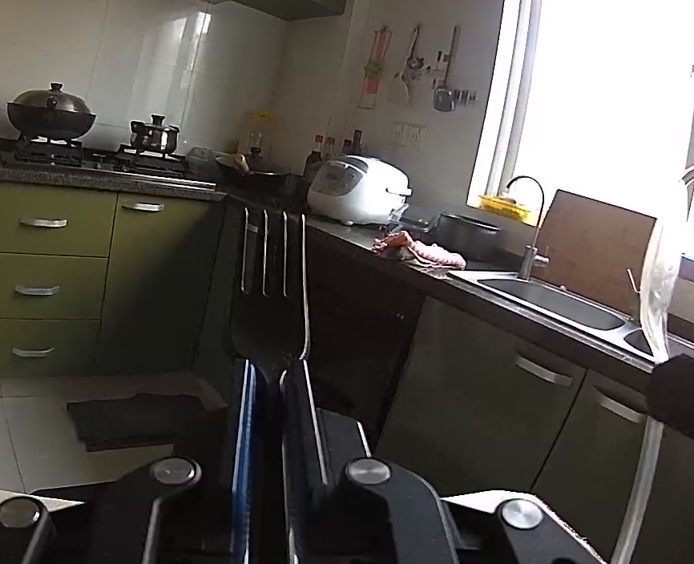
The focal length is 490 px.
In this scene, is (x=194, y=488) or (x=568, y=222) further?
(x=568, y=222)

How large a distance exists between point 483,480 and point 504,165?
1102mm

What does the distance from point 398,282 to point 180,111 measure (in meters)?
1.391

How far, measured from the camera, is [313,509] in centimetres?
7.6

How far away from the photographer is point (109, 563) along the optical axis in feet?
0.175

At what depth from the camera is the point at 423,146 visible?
1754 millimetres

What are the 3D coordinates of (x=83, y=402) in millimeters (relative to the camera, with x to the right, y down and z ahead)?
(-894, 434, 1500)

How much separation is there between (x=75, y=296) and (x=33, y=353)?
9.91 inches

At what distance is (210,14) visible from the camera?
6.215 ft

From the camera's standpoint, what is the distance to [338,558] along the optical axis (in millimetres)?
70

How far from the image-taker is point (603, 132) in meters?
1.397

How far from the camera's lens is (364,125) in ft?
6.329

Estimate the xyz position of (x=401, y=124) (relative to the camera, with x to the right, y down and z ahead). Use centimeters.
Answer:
(22.1, -59.5, 181.6)

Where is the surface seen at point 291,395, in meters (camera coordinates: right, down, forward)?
(-0.012, 0.025, 0.106)

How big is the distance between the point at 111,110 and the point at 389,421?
1593mm

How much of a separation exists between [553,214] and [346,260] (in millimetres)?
671

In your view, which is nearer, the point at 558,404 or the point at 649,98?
the point at 558,404

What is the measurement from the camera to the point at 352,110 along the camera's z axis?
1.971 metres

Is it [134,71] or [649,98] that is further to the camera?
[134,71]

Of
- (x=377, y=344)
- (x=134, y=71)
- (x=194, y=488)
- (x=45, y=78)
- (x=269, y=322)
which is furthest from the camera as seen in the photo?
(x=134, y=71)

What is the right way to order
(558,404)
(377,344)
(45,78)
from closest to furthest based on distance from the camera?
(558,404) < (377,344) < (45,78)

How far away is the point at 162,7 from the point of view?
5.707 ft

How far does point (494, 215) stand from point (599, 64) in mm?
645
